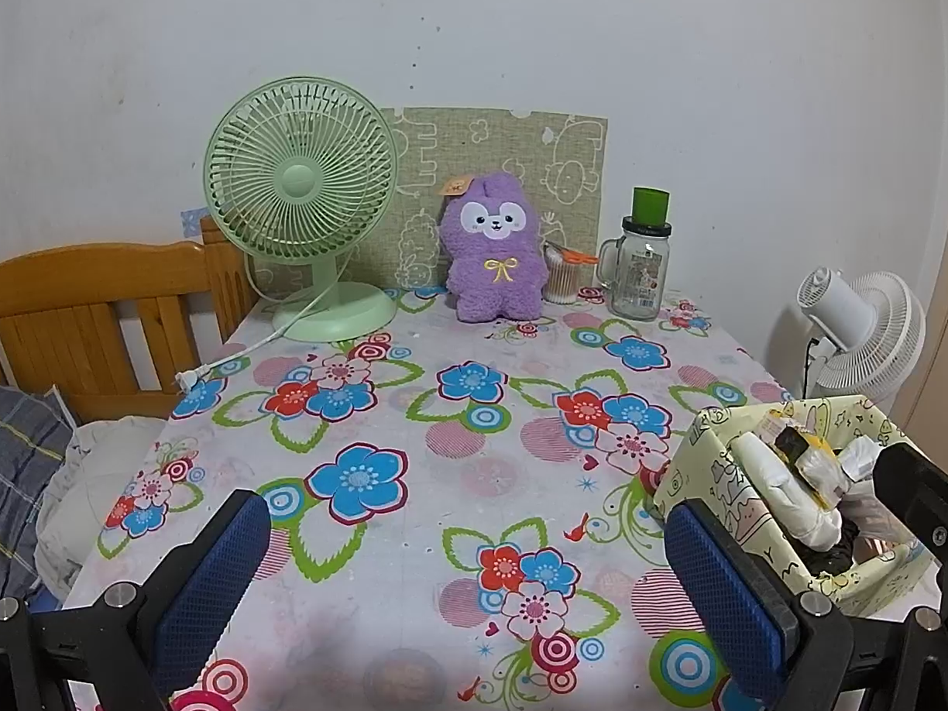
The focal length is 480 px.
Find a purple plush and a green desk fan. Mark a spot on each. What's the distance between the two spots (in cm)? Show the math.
Purple plush: at (487, 228), depth ≈ 63.1 cm
Green desk fan: at (302, 165), depth ≈ 44.6 cm
Gap across the image ≈ 20.0 cm
Depth gap = 63.1 - 44.6 = 18.5 cm
Distance = √(gap across the image² + depth gap²) = √(20.0² + 18.5²) = 27.2 cm
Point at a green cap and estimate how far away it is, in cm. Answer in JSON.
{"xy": [650, 203], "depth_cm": 59.5}
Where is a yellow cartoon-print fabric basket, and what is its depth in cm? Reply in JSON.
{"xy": [706, 472], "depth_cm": 26.7}
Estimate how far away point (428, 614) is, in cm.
26.8
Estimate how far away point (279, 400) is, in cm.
47.5
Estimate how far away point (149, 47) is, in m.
0.516
